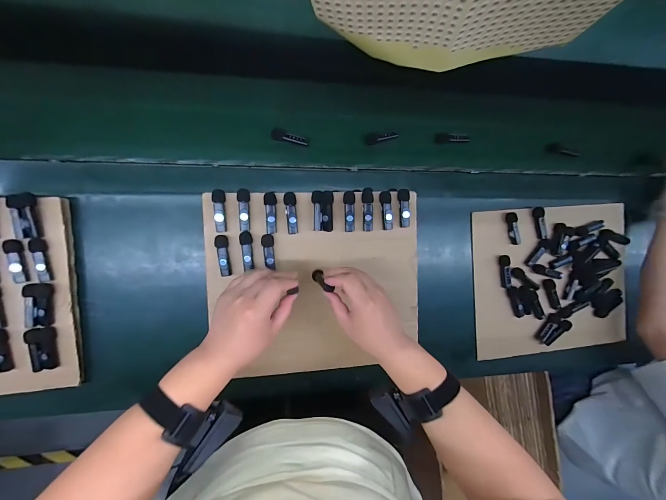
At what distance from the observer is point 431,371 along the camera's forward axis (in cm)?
36.0

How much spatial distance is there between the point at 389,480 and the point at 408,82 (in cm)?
61.8

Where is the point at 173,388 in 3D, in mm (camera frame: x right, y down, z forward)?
(-166, 144, 306)

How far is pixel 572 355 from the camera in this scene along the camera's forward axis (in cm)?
70.8

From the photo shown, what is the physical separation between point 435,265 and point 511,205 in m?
0.192

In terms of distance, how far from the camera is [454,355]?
0.594m

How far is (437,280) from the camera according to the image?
0.578 m

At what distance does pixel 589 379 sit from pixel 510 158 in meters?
0.611

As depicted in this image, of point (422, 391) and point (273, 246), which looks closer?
point (422, 391)

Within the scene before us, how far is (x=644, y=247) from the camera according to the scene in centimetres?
61.3

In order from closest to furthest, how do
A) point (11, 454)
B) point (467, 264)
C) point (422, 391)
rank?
point (422, 391) → point (467, 264) → point (11, 454)

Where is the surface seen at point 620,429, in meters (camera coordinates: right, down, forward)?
(0.674, 0.420, 0.689)

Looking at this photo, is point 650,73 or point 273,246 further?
point 650,73

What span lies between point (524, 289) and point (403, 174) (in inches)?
12.92

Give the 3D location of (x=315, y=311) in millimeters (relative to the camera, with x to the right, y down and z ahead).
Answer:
(-27, 97, 464)

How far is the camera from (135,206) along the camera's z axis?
1.587ft

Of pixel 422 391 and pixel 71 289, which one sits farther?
pixel 71 289

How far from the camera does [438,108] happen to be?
0.538 m

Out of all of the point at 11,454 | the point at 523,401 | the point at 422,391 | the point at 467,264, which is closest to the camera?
the point at 422,391

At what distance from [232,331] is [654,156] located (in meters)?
0.884

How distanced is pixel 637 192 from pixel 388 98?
598 millimetres

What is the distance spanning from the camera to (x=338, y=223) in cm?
48.3

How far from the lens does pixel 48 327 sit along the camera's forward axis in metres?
0.449
